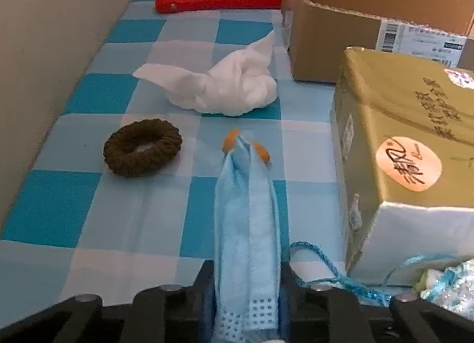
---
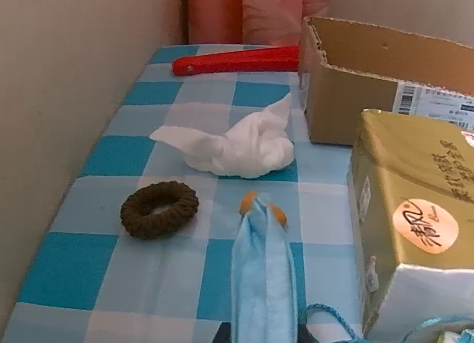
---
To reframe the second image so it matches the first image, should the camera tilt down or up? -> down
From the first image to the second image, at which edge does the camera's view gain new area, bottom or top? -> top
